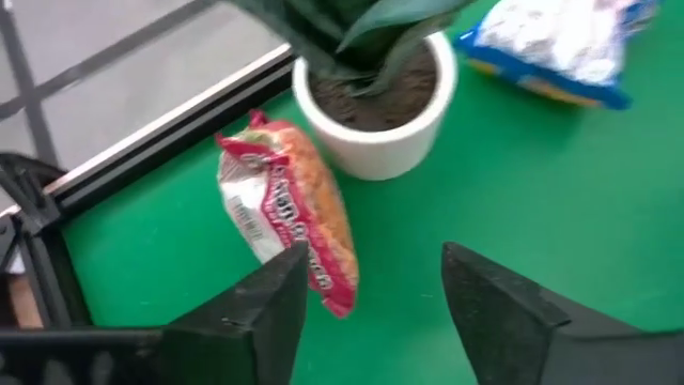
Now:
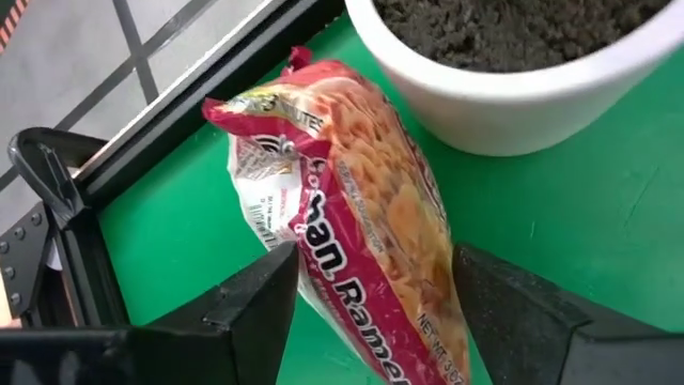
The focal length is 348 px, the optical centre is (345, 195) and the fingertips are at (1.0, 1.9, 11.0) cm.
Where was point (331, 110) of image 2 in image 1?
[291, 142]
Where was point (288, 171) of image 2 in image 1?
[257, 176]
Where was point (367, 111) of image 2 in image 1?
[306, 146]
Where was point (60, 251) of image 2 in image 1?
[24, 257]
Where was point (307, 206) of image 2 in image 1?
[273, 190]
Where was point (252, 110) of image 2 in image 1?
[248, 140]
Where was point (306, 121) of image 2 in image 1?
[278, 146]
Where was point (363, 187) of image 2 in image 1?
[306, 179]
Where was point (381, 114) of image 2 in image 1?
[312, 148]
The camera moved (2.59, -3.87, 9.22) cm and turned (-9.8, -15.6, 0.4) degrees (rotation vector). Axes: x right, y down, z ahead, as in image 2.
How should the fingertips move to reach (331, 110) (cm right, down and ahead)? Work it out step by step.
Match in image 1: (291, 142)
Lens distortion: small
With the camera's turn undone = (291, 142) rotated by (9.8, 15.6, -0.4) degrees = (386, 79)
Parallax in x = 386 − 331 = 55 px
Pixels from centre = 386 − 345 = 41 px
Depth = (focal length × move right − pixels from centre × move ahead) ÷ parallax = (348 × 2.59 − 41 × 9.22) ÷ 55 = (901.32 − 378.02) ÷ 55 = 523.3 ÷ 55 = 9.5 cm
Right of the camera = (x − centre x) × depth ÷ focal length = (331 − 345) × 9.5 ÷ 348 = -0.4 cm
Down from the camera = (y − centre y) × depth ÷ focal length = (110 − 195) × 9.5 ÷ 348 = -2.3 cm
Offset = (right, down, depth) − fingertips = (-0.4, -2.3, 9.5) − (1.0, 1.9, 11.0) = (-1.4, -4.2, -1.5) cm
If I closed now, would that point be between the fingertips? no
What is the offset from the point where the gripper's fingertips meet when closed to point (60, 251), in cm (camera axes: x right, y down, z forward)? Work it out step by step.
Match in image 1: (24, 257)
Lens distortion: small
With the camera's turn undone = (24, 257) rotated by (9.8, 15.6, -0.4) degrees = (170, 193)
Parallax in x = 170 − 60 = 110 px
Pixels from centre = 170 − 345 = -175 px
Depth = (focal length × move right − pixels from centre × move ahead) ÷ parallax = (348 × 2.59 − (-175) × 9.22) ÷ 110 = (901.32 − (-1613.5)) ÷ 110 = 2514.82 ÷ 110 = 22.9 cm
Right of the camera ≈ -19.1 cm
Down from the camera ≈ 3.7 cm
Offset = (right, down, depth) − fingertips = (-19.1, 3.7, 22.9) − (1.0, 1.9, 11.0) = (-20.1, 1.8, 11.9) cm
If I closed now, would that point be between the fingertips? no
